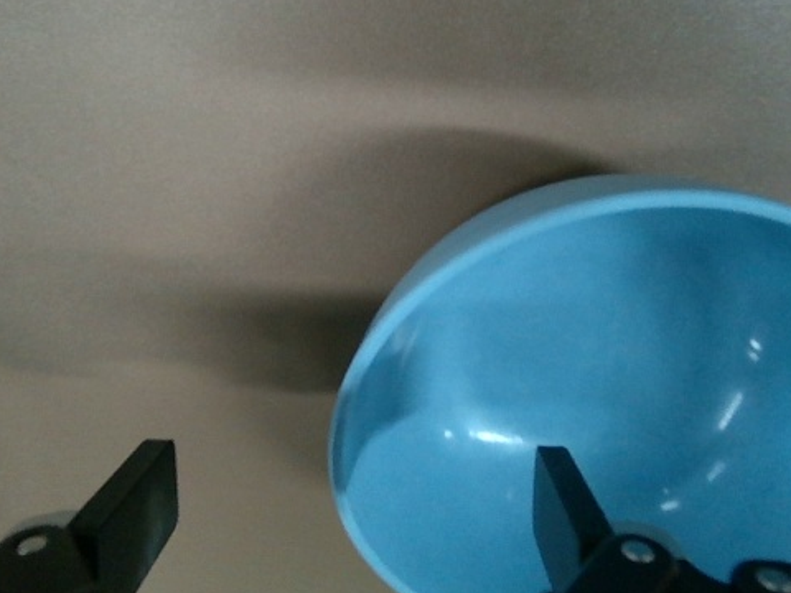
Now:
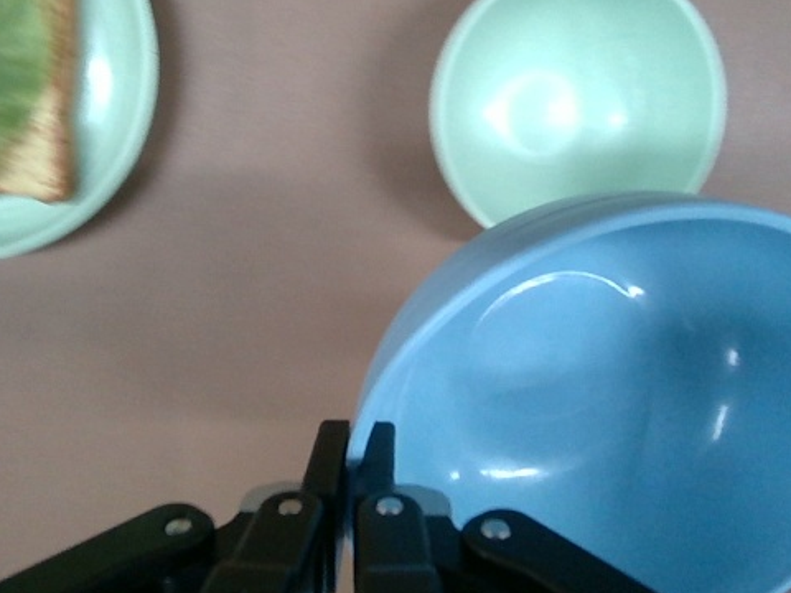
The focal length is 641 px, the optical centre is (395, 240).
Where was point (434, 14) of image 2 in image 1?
out of view
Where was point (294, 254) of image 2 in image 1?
out of view
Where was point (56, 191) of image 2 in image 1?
out of view
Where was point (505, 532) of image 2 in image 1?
on the gripper
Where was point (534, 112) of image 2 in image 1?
out of view
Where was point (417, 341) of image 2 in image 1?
moved
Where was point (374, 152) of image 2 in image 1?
out of view
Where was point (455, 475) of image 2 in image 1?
moved
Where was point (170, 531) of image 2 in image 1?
on the gripper
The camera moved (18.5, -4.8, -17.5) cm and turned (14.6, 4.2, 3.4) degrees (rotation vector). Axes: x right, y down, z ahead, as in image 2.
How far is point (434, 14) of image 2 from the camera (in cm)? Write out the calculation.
Match in image 1: out of view, so can't triangulate
Depth by eye ≈ 33.0 cm
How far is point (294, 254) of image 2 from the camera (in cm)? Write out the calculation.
Match in image 1: out of view, so can't triangulate
Depth by eye ≈ 34.7 cm
